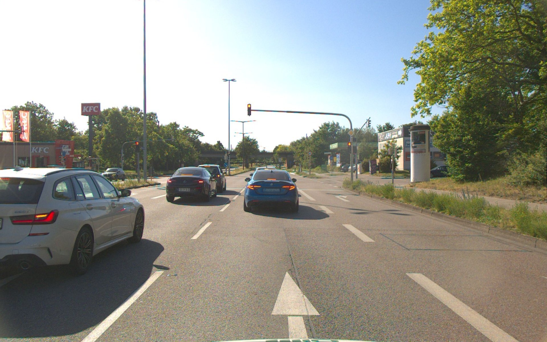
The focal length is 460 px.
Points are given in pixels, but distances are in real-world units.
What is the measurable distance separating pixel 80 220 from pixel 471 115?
2319 cm

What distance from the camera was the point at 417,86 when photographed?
2469cm

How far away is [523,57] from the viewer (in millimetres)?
25914

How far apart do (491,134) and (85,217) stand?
1986 centimetres

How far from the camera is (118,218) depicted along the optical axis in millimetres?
7909

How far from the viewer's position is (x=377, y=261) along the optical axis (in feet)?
25.3

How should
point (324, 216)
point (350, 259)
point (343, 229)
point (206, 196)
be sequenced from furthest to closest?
point (206, 196) > point (324, 216) > point (343, 229) > point (350, 259)

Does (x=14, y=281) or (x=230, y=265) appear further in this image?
(x=230, y=265)

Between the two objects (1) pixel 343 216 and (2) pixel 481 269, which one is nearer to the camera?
(2) pixel 481 269

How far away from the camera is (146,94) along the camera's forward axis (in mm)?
36289

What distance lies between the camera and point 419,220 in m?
14.0

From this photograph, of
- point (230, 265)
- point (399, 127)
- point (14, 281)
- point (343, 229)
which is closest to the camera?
point (14, 281)

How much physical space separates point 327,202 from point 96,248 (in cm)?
1415

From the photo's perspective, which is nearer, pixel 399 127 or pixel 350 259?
pixel 350 259

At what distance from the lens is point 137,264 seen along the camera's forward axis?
7.18m

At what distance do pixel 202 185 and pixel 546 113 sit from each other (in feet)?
52.2

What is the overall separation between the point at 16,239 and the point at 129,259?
237 centimetres

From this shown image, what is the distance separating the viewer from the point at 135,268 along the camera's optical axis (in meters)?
6.88

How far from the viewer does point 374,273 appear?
685cm

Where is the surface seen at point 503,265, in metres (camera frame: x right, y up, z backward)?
(3.66, -1.50, -7.47)

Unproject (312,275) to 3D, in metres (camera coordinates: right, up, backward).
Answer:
(0.50, -1.47, -6.64)

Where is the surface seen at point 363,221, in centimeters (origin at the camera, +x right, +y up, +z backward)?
(251, -147, -1350)

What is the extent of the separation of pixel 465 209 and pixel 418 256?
699cm
